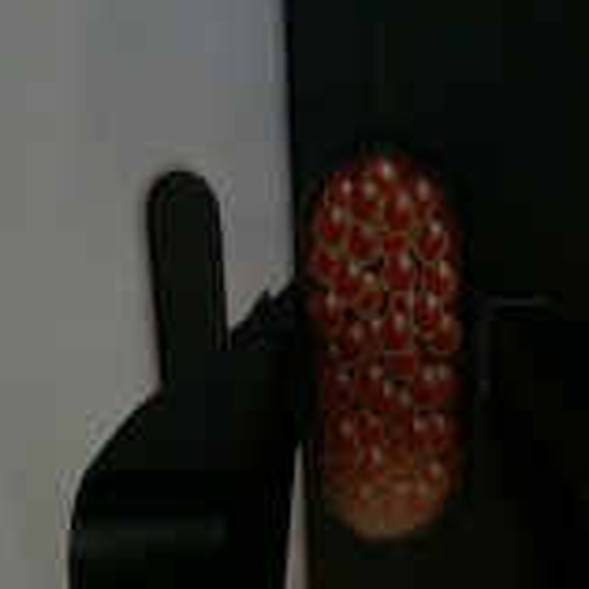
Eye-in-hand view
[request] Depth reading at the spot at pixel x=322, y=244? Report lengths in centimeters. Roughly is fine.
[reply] About 12 centimeters
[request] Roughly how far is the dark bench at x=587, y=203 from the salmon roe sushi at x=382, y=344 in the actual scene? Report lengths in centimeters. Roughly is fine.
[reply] About 8 centimeters
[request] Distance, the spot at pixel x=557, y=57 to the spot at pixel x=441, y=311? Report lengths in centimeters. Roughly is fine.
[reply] About 8 centimeters
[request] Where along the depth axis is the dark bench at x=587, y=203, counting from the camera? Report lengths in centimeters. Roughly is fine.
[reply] About 16 centimeters
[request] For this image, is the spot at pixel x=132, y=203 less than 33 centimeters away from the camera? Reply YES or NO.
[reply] YES
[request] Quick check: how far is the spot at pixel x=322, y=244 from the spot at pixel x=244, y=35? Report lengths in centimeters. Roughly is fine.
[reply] About 7 centimeters
